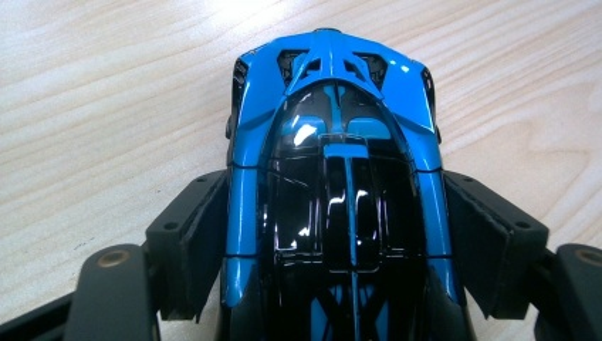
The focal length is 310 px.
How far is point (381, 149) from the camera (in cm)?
8.3
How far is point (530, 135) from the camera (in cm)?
12.4
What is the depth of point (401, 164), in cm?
8.2
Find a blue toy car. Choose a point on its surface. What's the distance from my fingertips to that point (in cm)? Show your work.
Where the fingertips would meet: at (327, 191), depth ≈ 11.4 cm
Blue toy car: at (340, 273), depth ≈ 7.4 cm
Ahead = object depth − fingertip depth = 7.4 − 11.4 = -4.0 cm
Right of the fingertips ≈ 0.0 cm
Down from the fingertips ≈ 1.7 cm
Total distance = √(ahead² + right² + down²) = √((-4.0)² + 0.0² + 1.7²) = 4.3 cm
